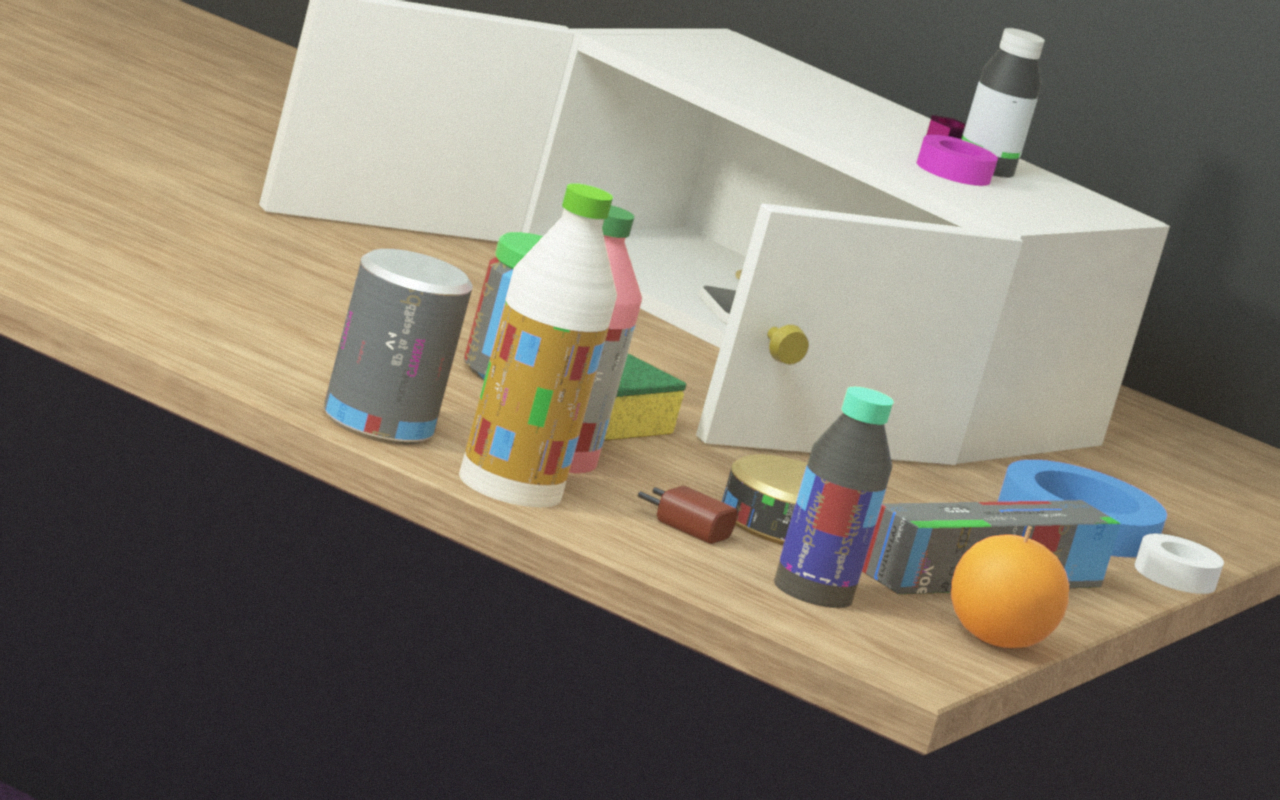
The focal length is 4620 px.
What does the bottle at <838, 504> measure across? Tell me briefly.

roughly 0.05 m

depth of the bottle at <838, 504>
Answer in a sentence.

The camera is 2.87 m from the bottle at <838, 504>.

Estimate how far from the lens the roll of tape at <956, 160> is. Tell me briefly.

About 3.31 m.

